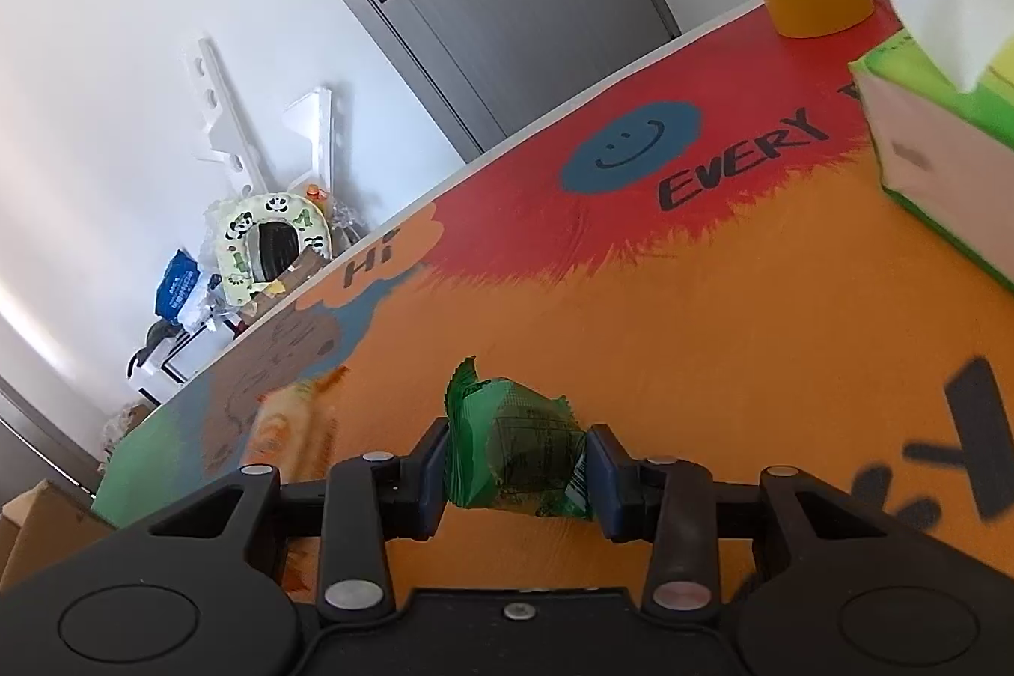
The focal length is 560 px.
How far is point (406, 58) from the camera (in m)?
1.610
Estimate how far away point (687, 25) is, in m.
1.552
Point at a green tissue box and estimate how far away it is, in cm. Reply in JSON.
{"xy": [991, 167], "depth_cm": 10.6}
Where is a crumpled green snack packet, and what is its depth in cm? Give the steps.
Position in the image: (515, 451)
Opposite edges: (518, 382), (518, 513)
Size in the image = 513 - 382 = 131 px
Physical size ≈ 3.2 cm
Distance from the camera = focal length · physical size / size in the image = 560 · 3.2 / 131 = 13.7 cm
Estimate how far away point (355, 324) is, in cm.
35.6
